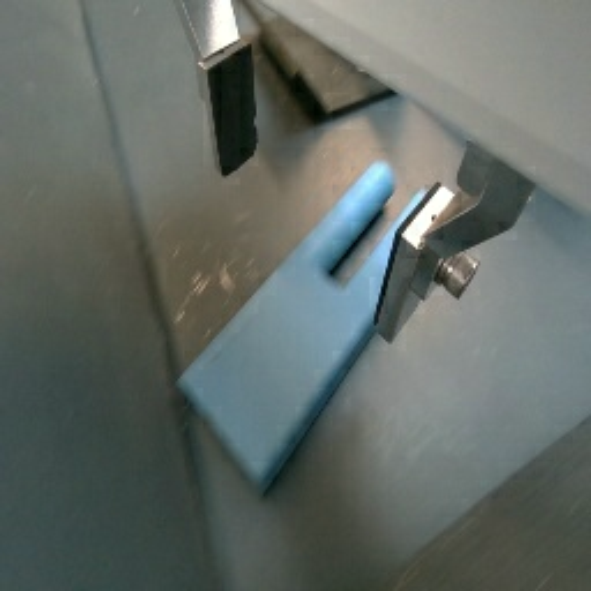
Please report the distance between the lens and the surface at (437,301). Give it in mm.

196 mm

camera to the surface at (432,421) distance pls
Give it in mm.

166 mm

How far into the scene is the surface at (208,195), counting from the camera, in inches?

9.2 in

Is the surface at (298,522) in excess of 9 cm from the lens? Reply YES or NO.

YES

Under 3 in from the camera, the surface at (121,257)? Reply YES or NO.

NO

